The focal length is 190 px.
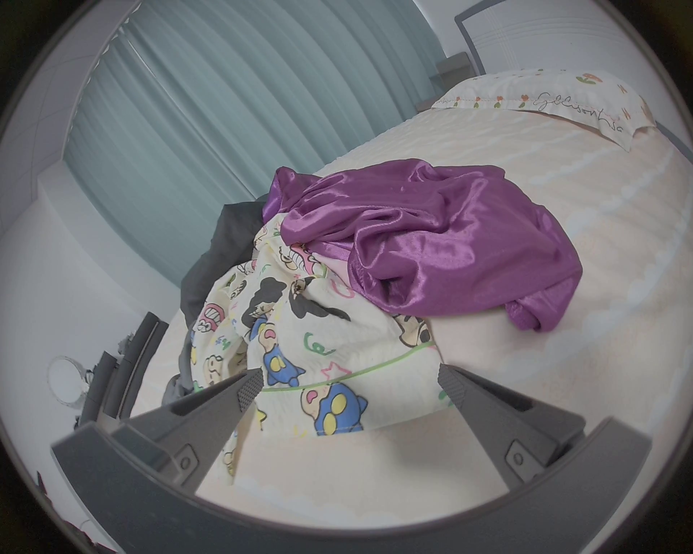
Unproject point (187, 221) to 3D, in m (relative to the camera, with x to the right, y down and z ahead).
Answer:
(-1.422, -0.497, 1.328)

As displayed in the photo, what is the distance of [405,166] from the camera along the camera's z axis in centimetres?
16.1

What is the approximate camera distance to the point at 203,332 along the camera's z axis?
0.584 feet

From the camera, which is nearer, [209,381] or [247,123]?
[209,381]

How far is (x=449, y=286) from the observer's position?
0.289ft

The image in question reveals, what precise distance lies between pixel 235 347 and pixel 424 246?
0.182 m

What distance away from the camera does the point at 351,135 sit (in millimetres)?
1024

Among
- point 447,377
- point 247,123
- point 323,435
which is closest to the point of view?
point 447,377

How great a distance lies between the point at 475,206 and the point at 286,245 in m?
0.167

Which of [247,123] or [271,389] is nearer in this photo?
[271,389]

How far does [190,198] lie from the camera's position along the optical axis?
1189mm

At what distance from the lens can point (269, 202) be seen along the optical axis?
26.4cm

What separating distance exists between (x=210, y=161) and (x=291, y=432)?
161.8cm

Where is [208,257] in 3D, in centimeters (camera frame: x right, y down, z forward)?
(-21.0, -3.1, 24.6)

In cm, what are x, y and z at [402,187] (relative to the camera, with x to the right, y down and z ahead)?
(4.3, -6.8, 13.0)

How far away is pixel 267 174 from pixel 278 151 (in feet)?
0.593

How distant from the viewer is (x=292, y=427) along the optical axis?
117mm

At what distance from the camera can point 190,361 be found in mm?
191

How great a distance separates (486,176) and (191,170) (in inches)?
68.60

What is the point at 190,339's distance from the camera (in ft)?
0.686

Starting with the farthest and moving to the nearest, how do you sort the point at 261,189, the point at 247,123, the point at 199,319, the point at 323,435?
the point at 261,189 → the point at 247,123 → the point at 199,319 → the point at 323,435

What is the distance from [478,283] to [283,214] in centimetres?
22.4

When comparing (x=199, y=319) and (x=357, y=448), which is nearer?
(x=357, y=448)
